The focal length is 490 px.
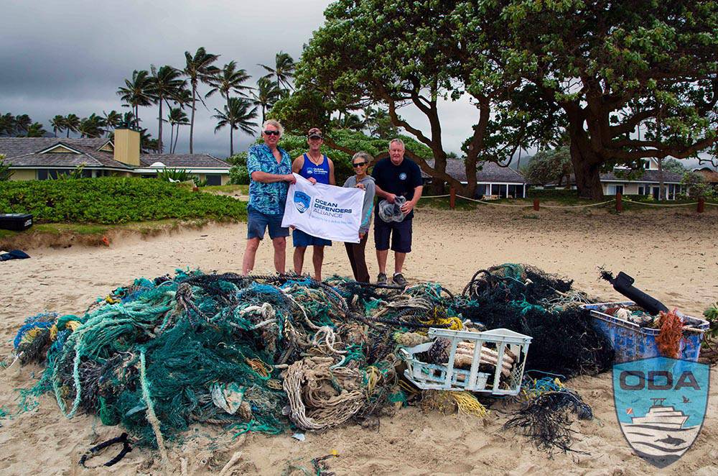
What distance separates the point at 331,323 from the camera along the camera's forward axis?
3799 millimetres

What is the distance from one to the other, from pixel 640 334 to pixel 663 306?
0.40 m

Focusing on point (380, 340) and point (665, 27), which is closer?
point (380, 340)

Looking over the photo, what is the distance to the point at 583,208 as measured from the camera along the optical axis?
1529 cm

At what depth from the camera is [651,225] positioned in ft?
43.8

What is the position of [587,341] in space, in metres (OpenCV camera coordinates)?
(1.77, 0.80, 3.82)

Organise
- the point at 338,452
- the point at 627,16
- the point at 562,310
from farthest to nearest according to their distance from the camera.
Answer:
1. the point at 627,16
2. the point at 562,310
3. the point at 338,452

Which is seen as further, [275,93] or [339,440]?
[275,93]

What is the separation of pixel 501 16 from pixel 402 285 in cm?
991

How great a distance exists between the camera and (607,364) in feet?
12.3

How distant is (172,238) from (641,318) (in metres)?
9.65

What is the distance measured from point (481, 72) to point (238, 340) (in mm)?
11200

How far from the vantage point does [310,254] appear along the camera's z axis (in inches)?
350

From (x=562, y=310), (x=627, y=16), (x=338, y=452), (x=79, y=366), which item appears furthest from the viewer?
(x=627, y=16)

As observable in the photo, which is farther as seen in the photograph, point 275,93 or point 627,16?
point 275,93

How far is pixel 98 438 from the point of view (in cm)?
280

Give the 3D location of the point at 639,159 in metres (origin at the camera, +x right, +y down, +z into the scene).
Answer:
(9.84, -2.73, 17.28)

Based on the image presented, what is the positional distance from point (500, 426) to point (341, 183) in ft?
79.6

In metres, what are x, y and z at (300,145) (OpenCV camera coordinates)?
(-3.04, -4.79, 25.56)

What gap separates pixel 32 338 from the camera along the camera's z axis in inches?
150

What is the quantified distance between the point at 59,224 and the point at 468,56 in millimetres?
11138

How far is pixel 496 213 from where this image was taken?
15.2 metres

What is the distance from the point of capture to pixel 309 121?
55.8 feet
